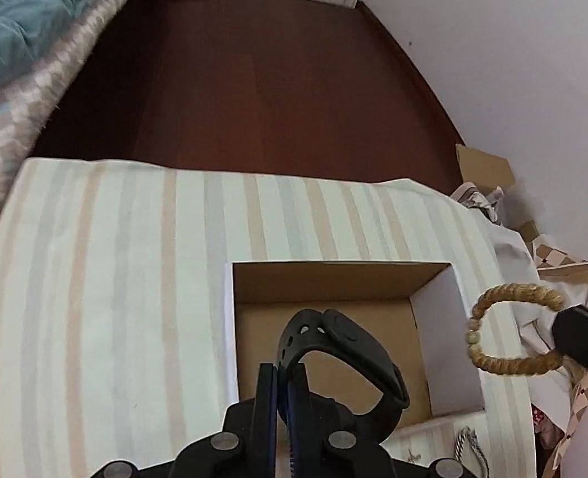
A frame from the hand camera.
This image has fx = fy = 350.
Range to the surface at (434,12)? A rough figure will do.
Close to 48 inches.
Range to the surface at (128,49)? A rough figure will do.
Close to 47 inches.
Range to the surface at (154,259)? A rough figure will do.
Close to 11 inches.
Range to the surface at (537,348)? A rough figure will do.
Close to 24 inches.
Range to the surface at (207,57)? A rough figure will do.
Close to 49 inches.
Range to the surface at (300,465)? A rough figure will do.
Close to 3 inches.
